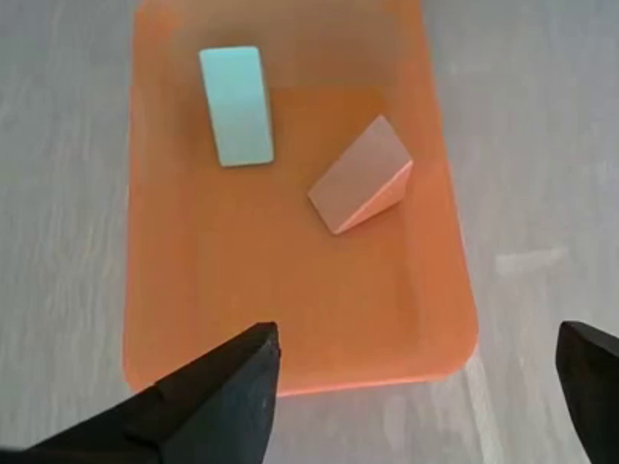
Confirm or deny: the light-blue bar is wider than 7 cm. Reply YES or NO.
NO
Confirm or deny: the tan wedge is wider than 5 cm. Reply YES or NO.
NO
Need the light-blue bar's length.
5.9 cm
Give me the longest visible dimension of the tan wedge.
5.4 cm
